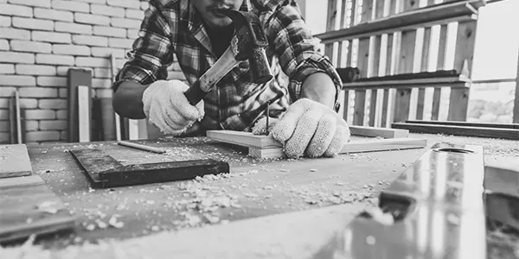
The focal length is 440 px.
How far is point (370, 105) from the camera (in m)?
2.38
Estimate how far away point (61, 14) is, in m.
2.15
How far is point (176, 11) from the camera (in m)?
1.24
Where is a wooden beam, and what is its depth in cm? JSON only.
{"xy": [412, 83], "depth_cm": 198.1}
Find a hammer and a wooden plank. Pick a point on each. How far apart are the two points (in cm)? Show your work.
Hammer: at (236, 54), depth ≈ 79.7 cm
Wooden plank: at (355, 148), depth ≈ 87.5 cm
Offset across the image ≈ 28.9 cm
Depth offset = 87.5 - 79.7 = 7.8 cm
Total distance = sqrt(offset across the image^2 + depth offset^2) = sqrt(28.9^2 + 7.8^2) = 29.9 cm
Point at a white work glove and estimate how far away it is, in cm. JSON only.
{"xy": [307, 129], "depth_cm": 78.4}
